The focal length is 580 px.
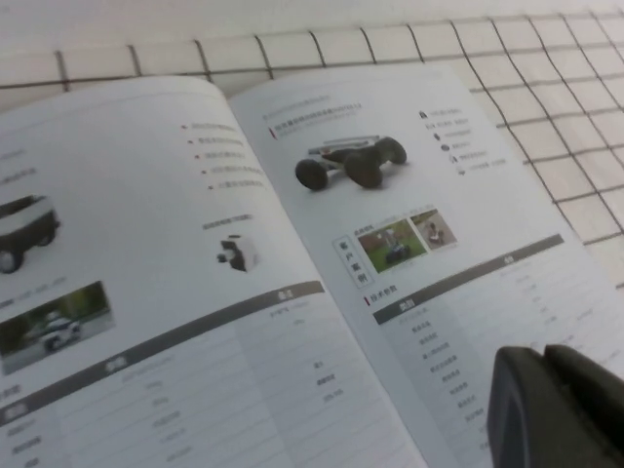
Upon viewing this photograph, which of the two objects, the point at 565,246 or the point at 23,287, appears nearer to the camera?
the point at 23,287

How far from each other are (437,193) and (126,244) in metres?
0.224

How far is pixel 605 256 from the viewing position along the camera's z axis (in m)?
0.470

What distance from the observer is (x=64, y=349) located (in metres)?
0.284

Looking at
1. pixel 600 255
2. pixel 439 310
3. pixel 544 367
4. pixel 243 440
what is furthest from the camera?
pixel 600 255

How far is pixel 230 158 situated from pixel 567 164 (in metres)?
0.317

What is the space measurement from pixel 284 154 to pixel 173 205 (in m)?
0.111

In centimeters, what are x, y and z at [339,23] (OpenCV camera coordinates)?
(2.3, -18.4, 50.7)

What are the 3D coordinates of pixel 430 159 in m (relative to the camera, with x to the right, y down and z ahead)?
(0.089, -0.059, 0.443)

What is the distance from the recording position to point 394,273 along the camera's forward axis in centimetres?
37.6

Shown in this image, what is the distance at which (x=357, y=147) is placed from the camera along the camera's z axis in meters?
0.424

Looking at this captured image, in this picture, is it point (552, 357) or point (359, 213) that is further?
point (359, 213)

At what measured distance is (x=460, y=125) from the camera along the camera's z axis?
0.481 meters

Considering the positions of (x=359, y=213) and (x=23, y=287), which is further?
(x=359, y=213)

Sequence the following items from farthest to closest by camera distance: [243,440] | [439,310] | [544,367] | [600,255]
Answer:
[600,255] → [439,310] → [243,440] → [544,367]

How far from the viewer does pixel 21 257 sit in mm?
302

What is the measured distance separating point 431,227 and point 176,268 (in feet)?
0.599

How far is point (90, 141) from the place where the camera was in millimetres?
337

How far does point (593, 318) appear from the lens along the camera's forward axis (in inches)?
16.38

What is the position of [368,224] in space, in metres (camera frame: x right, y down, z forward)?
(0.037, -0.008, 0.391)

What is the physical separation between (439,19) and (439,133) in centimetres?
15.3

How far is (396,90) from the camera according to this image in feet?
1.556

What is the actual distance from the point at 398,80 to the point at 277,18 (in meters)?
0.110
